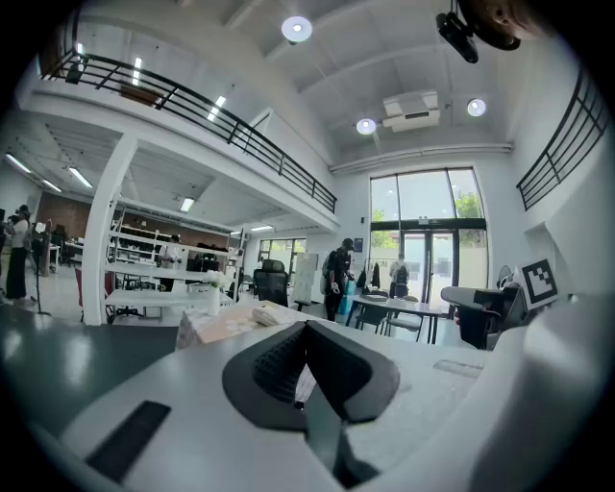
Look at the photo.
What's the 3D distance point (307, 284) to point (257, 281)? -> Point (307, 284) and point (257, 281) sit about 3.17 m from each other.
Does the camera see point (354, 170) from a shorter distance than point (298, 151)? -> Nope
Is the separation between point (307, 284) and the camera under 2 m? -> Nope
closest to cam between point (257, 281) and point (357, 234)? -> Depth-wise, of point (257, 281) and point (357, 234), the nearer is point (257, 281).
Find the distance between point (359, 265) and the camera. -> Along the camera's viewing axis, point (359, 265) is 4.17 m out.
